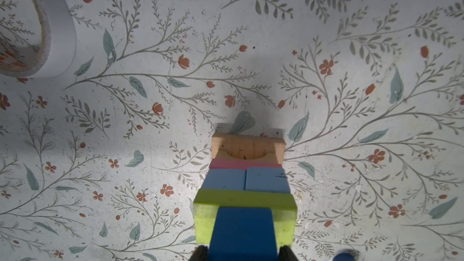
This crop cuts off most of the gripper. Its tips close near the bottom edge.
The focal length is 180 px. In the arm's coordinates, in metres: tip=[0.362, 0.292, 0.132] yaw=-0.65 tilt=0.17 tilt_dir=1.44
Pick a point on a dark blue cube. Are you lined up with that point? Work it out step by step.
Dark blue cube: at (243, 235)
Going straight down, the gripper lands at: (241, 255)
Offset right in the image ≈ 0.001 m
Offset up in the image ≈ 0.015 m
Image right, in the arm's axes = (cos(yaw), sin(yaw)) = (cos(-0.65), sin(-0.65)) = (0.796, -0.605)
Image up, in the arm's axes = (-sin(yaw), cos(yaw)) = (0.605, 0.796)
Move = offset right × image right + offset up × image up = 0.001 × (0.796, -0.605) + 0.015 × (0.605, 0.796) = (0.010, 0.011) m
New position = tip + move = (0.362, 0.292) + (0.010, 0.011) = (0.372, 0.303) m
Length of the move = √(0.010² + 0.011²) = 0.015 m
Lined up (within 0.02 m)? 0.015 < 0.02, so yes
